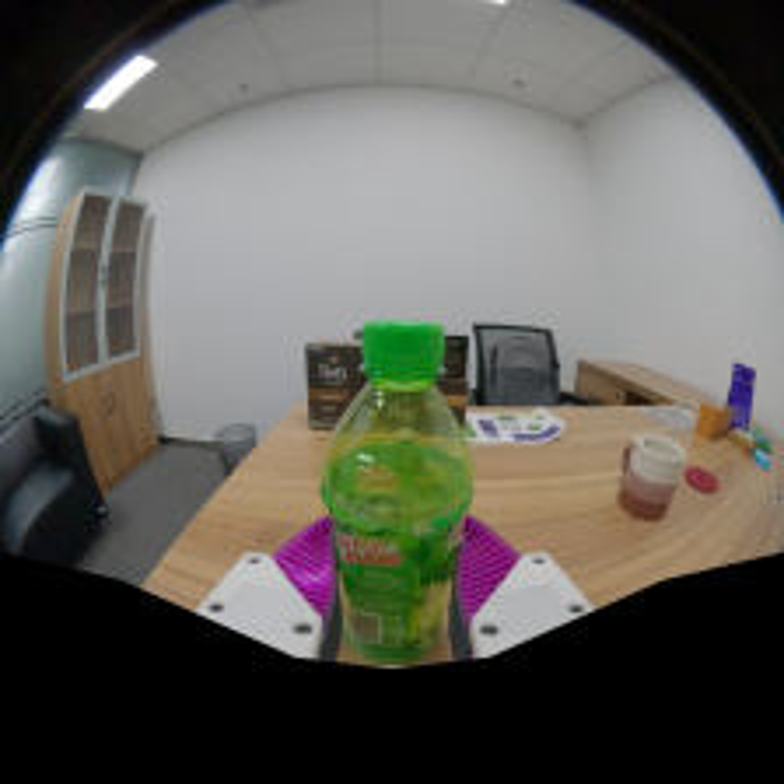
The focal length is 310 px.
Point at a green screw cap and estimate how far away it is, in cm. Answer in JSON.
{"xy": [404, 351], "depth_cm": 8.9}
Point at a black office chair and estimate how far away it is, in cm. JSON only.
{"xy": [516, 362], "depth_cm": 122.7}
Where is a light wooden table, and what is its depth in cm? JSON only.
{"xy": [596, 526], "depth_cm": 24.9}
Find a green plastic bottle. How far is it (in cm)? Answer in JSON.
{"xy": [397, 491], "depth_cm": 8.6}
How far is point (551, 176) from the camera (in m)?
1.409
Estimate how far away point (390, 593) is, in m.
0.095
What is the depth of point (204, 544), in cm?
22.3
